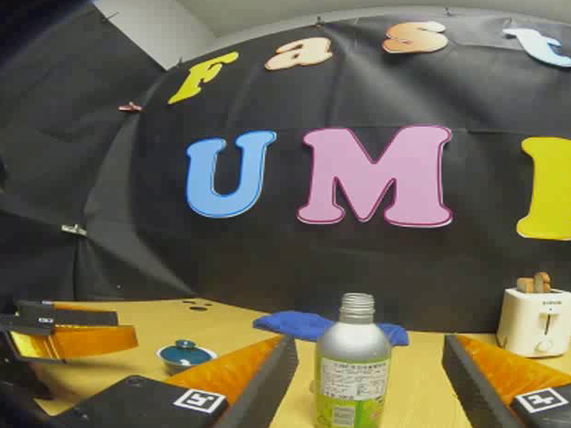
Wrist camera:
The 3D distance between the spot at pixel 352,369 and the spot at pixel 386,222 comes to 49 centimeters.
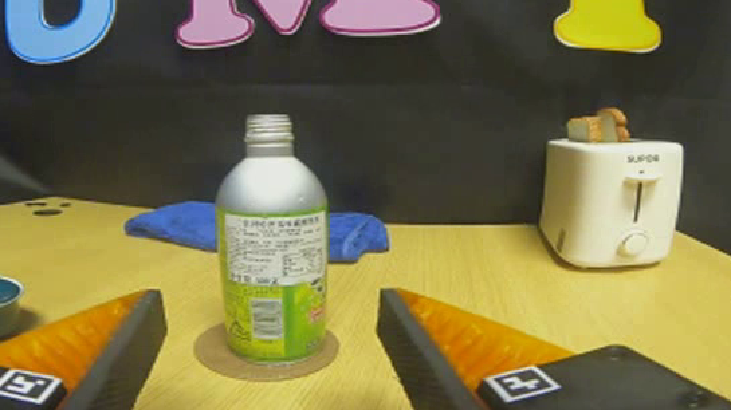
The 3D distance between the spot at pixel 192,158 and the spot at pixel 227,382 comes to 44 centimeters.
